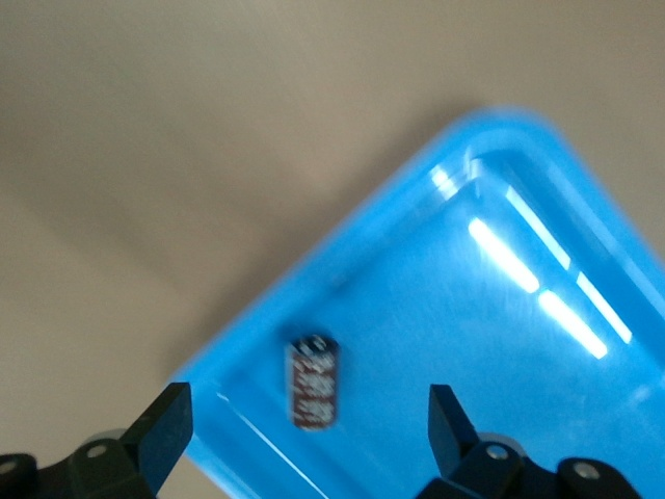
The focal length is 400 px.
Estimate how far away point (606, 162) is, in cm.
20.8
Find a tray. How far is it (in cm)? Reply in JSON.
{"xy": [498, 343], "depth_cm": 23.3}
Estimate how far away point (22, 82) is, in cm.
22.0
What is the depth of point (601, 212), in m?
0.19
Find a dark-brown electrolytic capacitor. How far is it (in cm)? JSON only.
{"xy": [315, 382], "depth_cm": 21.0}
